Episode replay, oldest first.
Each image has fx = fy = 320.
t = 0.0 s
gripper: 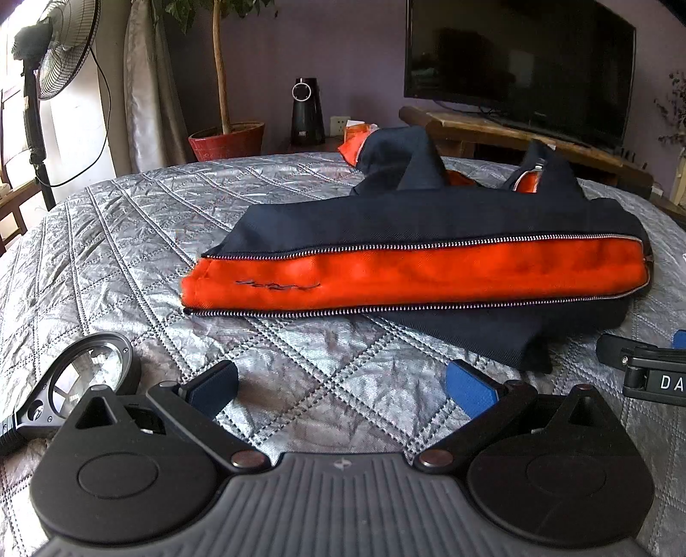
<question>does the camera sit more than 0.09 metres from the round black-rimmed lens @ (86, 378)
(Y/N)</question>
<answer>Y</answer>
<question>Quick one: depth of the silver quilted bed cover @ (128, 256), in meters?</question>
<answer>Roughly 0.250 metres from the viewpoint.</answer>
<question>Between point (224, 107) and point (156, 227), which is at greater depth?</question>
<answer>Looks like point (224, 107).</answer>
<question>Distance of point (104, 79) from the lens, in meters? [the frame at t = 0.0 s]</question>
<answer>0.662 metres, roughly.</answer>
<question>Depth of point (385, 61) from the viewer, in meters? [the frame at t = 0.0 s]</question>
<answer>1.068 metres, roughly.</answer>
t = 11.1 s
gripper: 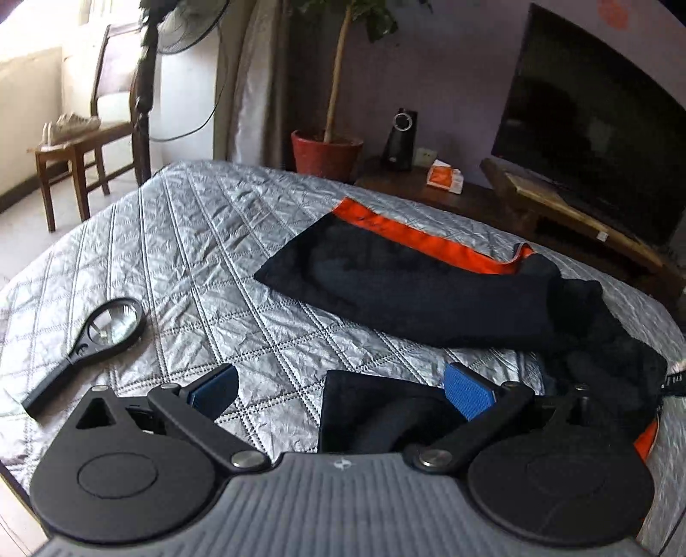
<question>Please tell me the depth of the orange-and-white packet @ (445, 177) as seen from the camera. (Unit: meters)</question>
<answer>I'd estimate 1.090 metres.</answer>
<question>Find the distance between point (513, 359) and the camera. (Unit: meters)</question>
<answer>About 0.311 metres.</answer>
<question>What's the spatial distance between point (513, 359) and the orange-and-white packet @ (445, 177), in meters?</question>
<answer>They're about 0.942 metres apart.</answer>
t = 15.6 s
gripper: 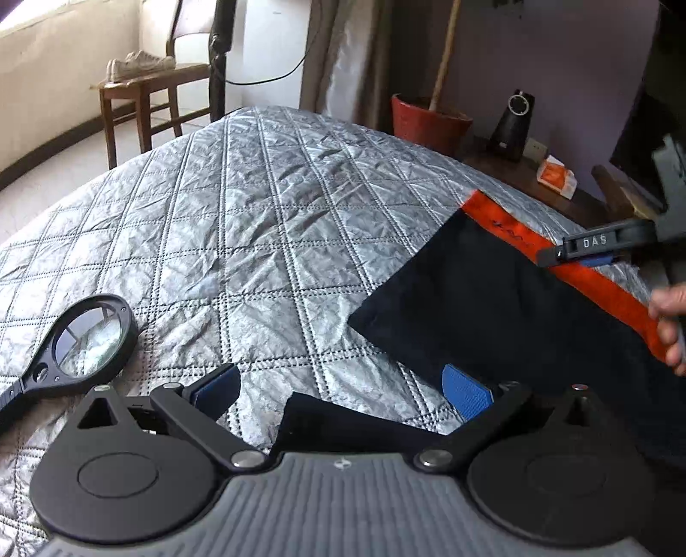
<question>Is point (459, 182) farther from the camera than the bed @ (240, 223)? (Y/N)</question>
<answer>Y</answer>
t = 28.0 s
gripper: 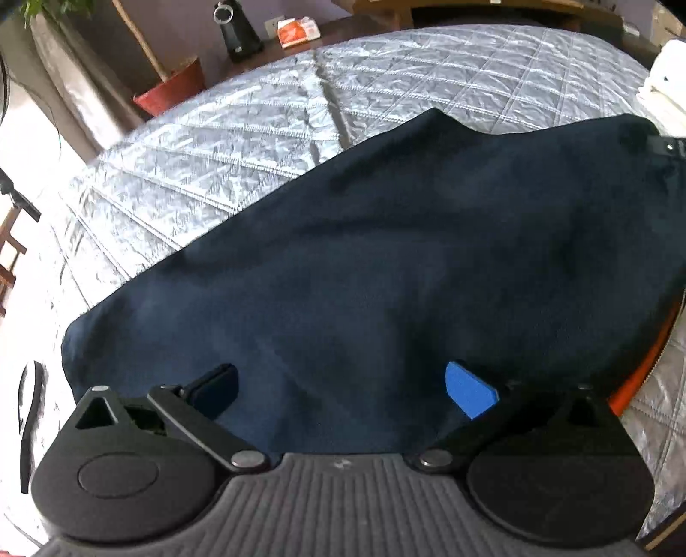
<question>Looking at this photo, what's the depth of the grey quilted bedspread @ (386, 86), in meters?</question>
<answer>I'd say 0.296 metres.</answer>
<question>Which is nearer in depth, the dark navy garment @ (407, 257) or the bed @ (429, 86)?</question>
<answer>I'd say the dark navy garment.</answer>
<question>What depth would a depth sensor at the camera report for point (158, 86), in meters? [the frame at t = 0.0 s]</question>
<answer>That's 0.794 metres.</answer>
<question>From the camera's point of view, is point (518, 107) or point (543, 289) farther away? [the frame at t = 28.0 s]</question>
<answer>Point (518, 107) lies farther out.</answer>
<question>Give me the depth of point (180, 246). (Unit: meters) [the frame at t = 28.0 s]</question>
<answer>Maybe 0.247 metres.</answer>
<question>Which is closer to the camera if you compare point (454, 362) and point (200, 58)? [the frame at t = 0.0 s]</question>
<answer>The closer one is point (454, 362).</answer>
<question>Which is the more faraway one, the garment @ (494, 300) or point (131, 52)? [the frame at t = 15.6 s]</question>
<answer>Point (131, 52), it's more distant.</answer>
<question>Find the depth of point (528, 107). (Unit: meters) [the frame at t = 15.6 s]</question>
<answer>0.761 metres, roughly.</answer>
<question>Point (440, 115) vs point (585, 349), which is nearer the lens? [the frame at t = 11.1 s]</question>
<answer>Pretty sure it's point (585, 349).</answer>
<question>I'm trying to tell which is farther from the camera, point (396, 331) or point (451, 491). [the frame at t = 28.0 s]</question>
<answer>Probably point (396, 331).</answer>
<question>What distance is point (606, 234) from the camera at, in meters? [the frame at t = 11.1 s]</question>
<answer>Roughly 0.886 metres from the viewpoint.</answer>
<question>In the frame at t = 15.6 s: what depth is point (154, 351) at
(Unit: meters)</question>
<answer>It's 0.167 metres away.</answer>
